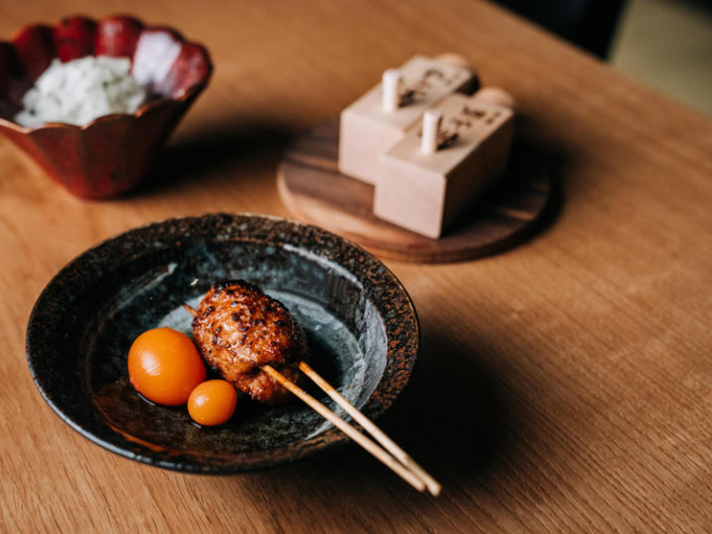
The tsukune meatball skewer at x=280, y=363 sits 17.4 inches from the camera.
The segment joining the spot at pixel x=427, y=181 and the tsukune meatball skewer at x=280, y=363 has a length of 5.5 inches.
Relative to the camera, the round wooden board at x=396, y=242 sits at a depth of 21.5 inches.
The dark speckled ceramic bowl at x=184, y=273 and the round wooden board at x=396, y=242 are 4.4 inches apart.
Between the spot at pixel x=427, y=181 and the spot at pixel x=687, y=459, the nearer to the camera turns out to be the spot at pixel x=687, y=459.
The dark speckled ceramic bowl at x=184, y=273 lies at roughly 20.0 inches from the camera.
